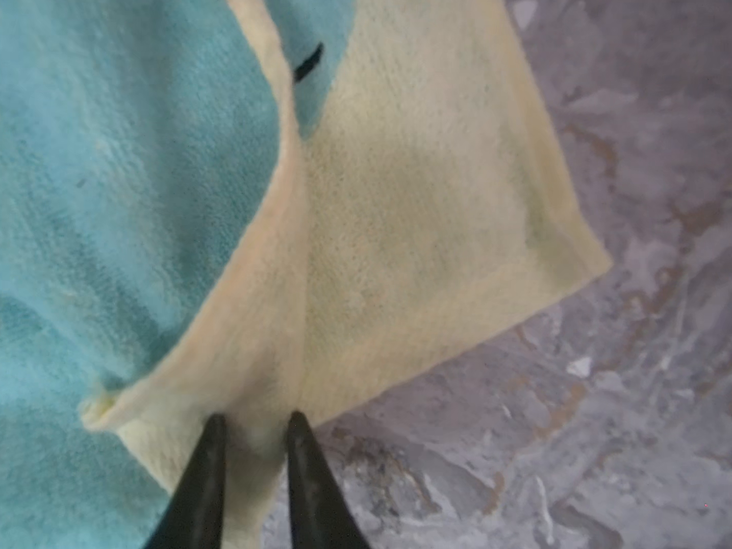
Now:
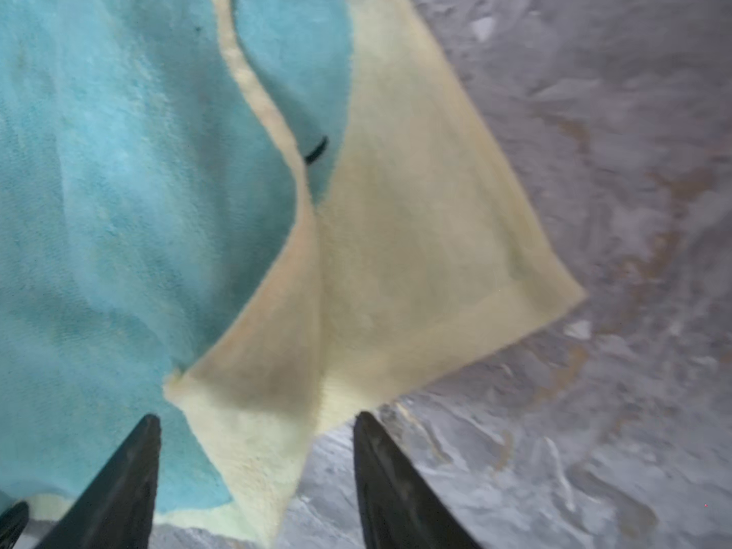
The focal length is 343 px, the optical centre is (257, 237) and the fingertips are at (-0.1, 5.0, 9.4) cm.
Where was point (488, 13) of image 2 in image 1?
out of view
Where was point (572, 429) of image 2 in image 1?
[560, 466]
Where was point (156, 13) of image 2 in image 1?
out of view
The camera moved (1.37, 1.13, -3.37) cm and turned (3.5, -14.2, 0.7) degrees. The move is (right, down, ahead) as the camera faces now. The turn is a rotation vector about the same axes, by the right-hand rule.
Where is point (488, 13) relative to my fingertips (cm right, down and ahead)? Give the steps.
Same point in image 1: out of view, so can't triangulate
Depth ≈ 9.6 cm
Right of the camera ≈ 6.5 cm
Down from the camera ≈ -5.9 cm
Offset = (right, down, depth) − fingertips = (6.5, -5.9, 9.6) − (-0.1, 5.0, 9.4) = (6.6, -10.9, 0.2) cm
If I closed now, would that point be between the fingertips? no
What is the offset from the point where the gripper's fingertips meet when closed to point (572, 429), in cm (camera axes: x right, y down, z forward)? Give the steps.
Same point in image 1: (560, 466)
Lens distortion: small
Corrected for the turn = (560, 466) rotated by (-3.5, 14.2, -0.7) degrees = (791, 579)
Parallax in x = 791 − 572 = 219 px
Pixels from centre = 791 − 257 = 534 px
Depth = (focal length × move right − pixels from centre × move ahead) / parallax = (343 × 1.37 − 534 × (-3.37)) / 219 = (469.91 − (-1799.58)) / 219 = 2269.49 / 219 = 10.4 cm
Right of the camera ≈ 9.6 cm
Down from the camera ≈ 5.5 cm
Offset = (right, down, depth) − fingertips = (9.6, 5.5, 10.4) − (-0.1, 5.0, 9.4) = (9.7, 0.5, 1.0) cm
If I closed now, would that point be between the fingertips? no
